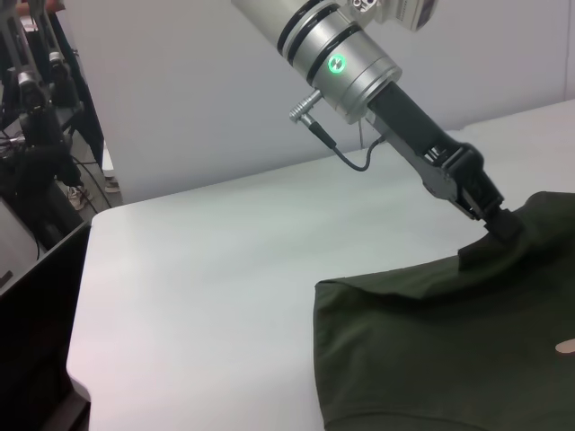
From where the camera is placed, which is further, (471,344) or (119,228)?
(119,228)

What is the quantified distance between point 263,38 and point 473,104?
1.244ft

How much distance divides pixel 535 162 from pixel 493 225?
1.068 ft

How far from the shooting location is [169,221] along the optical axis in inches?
29.60

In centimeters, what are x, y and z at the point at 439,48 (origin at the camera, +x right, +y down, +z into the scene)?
(23.5, -26.9, 87.6)

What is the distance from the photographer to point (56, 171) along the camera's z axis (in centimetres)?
167.3

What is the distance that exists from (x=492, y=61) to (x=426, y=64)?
0.12 m

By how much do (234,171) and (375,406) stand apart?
57.7 cm

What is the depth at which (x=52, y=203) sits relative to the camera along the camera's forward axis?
177.1cm

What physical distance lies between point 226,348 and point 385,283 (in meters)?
0.16

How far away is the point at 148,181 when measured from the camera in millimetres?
867

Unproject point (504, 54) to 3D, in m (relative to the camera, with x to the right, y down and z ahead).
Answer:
(0.350, -0.269, 0.908)

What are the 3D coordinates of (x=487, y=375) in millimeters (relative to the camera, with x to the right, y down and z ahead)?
(135, 110, 382)

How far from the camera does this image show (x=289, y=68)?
2.760ft

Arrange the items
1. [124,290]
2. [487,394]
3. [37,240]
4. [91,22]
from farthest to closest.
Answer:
[37,240]
[91,22]
[124,290]
[487,394]

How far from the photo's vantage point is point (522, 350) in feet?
1.31

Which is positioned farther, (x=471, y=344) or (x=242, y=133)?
(x=242, y=133)

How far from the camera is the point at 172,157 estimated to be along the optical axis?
859 millimetres

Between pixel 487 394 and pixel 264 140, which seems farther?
pixel 264 140

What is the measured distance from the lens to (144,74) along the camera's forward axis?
0.80 metres

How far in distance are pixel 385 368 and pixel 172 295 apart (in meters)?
0.26

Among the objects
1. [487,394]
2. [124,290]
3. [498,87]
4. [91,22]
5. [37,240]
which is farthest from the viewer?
[37,240]

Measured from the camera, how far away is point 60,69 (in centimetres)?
185.6
